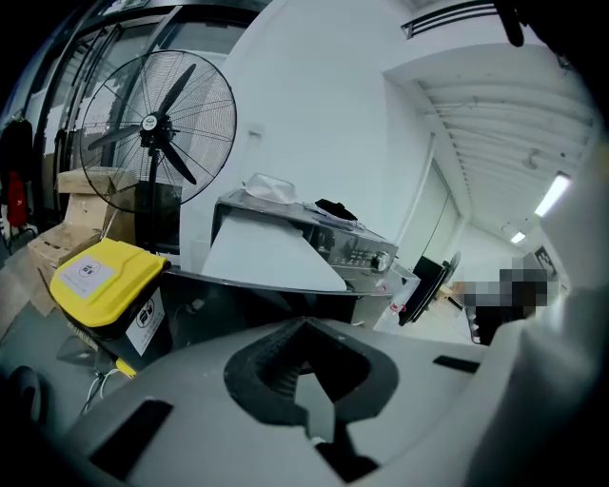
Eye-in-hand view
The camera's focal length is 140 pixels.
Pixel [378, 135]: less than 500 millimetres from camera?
No

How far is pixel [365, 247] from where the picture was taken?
Measured from the camera, pixel [365, 247] is 399 millimetres away.

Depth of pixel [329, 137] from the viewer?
From the lens, pixel [329, 137] is about 935 millimetres away.

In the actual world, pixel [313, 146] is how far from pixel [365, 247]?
As the crow flies, pixel [313, 146] to pixel [365, 247] is 909 millimetres.

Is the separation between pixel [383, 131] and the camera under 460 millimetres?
No

